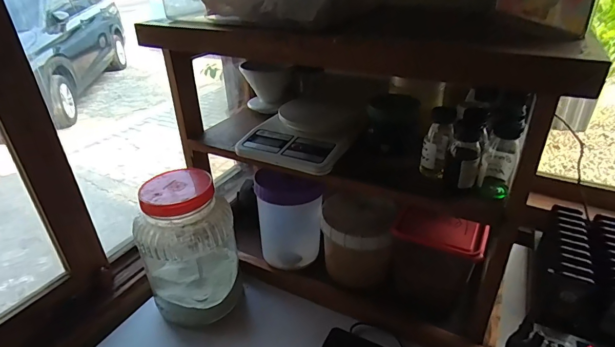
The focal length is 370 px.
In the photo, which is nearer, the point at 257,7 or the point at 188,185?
the point at 257,7

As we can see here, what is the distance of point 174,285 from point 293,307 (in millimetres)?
207

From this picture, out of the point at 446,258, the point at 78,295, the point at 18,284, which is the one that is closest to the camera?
the point at 446,258

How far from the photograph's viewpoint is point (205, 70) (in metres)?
1.76

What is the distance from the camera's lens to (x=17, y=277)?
2.23 metres

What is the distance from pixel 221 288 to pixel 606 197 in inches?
33.85

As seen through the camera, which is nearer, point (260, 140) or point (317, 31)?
point (317, 31)

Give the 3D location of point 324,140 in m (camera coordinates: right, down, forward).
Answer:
(0.026, -0.051, 0.577)

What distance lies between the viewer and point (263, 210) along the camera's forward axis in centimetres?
68.3

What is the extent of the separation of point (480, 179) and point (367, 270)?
0.24m

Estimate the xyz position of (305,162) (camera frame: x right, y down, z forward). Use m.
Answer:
(-0.003, -0.016, 0.538)

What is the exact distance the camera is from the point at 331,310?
652 mm

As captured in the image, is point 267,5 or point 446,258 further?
point 446,258

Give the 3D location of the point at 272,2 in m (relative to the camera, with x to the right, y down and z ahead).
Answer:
(-0.044, -0.217, 0.474)

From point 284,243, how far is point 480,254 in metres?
0.33

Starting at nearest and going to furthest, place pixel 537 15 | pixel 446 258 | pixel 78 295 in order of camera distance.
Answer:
1. pixel 537 15
2. pixel 446 258
3. pixel 78 295

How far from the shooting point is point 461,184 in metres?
0.47

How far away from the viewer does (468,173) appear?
466 mm

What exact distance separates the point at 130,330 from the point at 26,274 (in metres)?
2.15

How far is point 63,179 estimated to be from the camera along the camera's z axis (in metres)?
0.59

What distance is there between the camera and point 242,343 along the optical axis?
0.60 m

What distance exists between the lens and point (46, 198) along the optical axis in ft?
1.86

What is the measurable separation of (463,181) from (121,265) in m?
0.64
